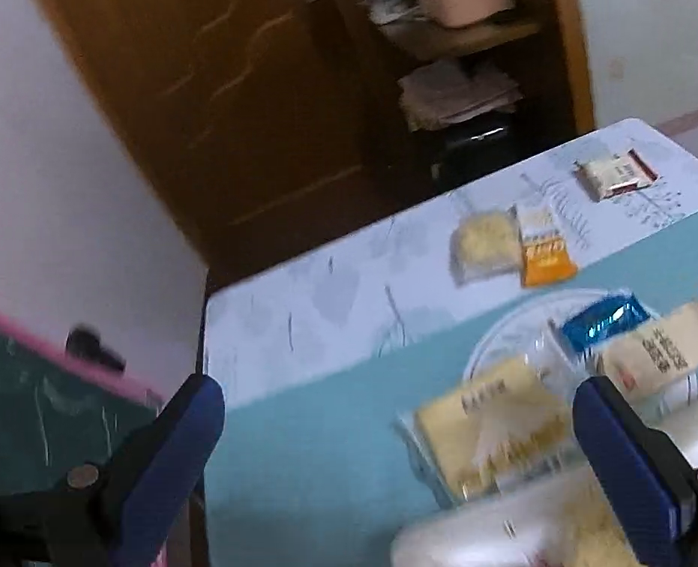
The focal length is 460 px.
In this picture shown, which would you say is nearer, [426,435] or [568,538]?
[568,538]

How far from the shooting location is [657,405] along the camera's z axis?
0.30 meters

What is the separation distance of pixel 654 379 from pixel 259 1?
139.0cm

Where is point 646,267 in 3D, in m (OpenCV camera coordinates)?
(0.289, -0.012, 0.383)

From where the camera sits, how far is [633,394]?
305mm

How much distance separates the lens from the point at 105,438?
579mm

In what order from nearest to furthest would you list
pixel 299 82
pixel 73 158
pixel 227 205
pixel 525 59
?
1. pixel 525 59
2. pixel 73 158
3. pixel 299 82
4. pixel 227 205

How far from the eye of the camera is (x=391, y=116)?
149.0 centimetres

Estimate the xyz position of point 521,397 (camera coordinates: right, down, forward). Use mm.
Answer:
(132, 90, 333)

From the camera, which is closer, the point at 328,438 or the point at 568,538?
the point at 568,538

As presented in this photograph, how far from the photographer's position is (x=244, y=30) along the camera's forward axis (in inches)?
49.28

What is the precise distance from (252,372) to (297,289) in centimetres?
12.2

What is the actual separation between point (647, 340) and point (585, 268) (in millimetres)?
112

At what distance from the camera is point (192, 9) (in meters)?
1.18

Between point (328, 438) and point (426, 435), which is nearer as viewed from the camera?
point (426, 435)

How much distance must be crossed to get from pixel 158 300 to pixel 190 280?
26.4 cm

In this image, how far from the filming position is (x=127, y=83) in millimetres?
1295

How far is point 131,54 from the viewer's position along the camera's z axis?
4.041ft

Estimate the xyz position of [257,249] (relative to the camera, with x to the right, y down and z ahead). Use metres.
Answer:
(-0.365, -0.133, 1.813)

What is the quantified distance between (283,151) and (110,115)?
0.63 metres

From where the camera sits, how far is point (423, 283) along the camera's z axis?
1.614 feet

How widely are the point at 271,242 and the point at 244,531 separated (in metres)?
1.49

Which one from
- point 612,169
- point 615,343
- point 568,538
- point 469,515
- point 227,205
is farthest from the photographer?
point 227,205
